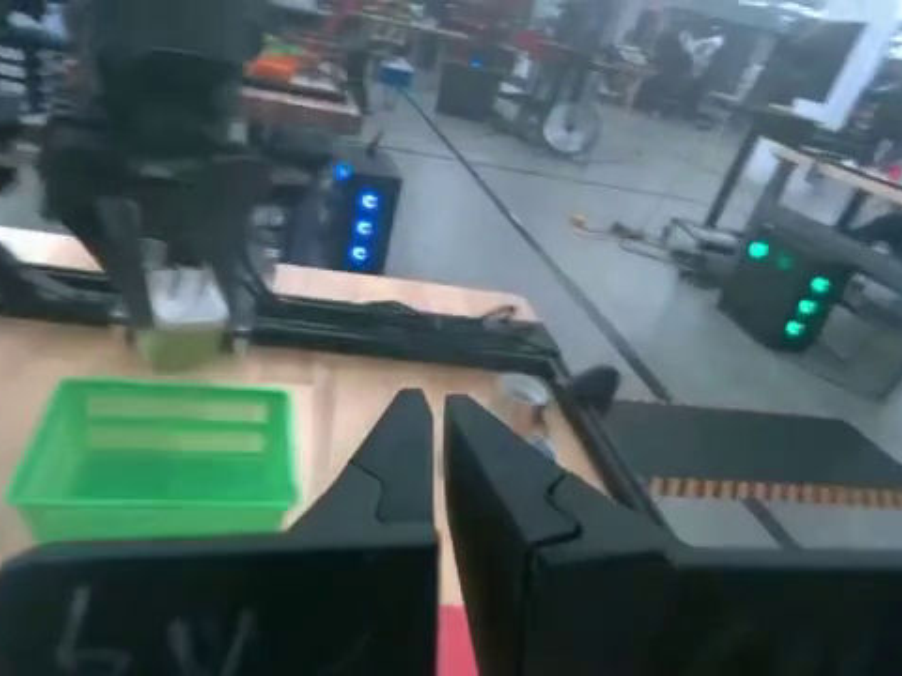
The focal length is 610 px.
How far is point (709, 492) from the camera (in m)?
1.919
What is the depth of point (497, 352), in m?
0.618
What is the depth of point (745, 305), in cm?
330.0
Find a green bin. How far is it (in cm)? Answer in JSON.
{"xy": [156, 460], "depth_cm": 42.3}
